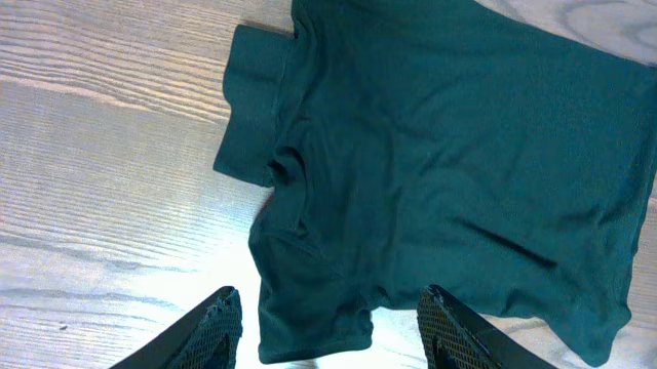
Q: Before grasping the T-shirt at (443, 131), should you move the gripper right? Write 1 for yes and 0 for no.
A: 1
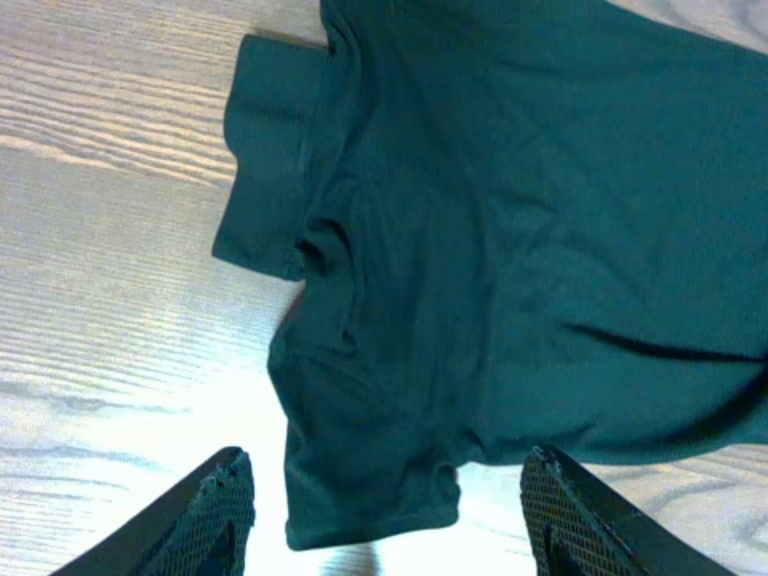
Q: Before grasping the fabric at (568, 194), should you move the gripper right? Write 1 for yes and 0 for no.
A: 1
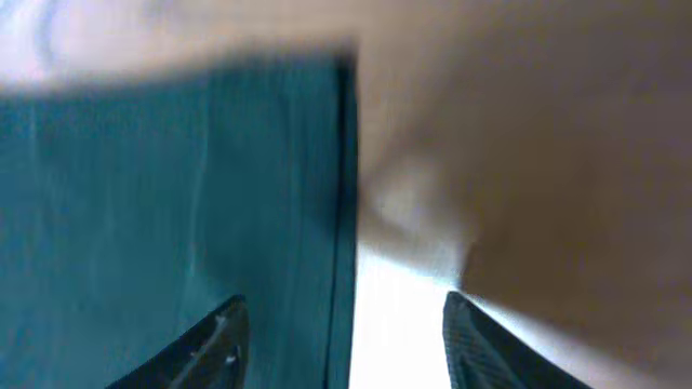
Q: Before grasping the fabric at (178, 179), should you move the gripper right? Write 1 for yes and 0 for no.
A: 0
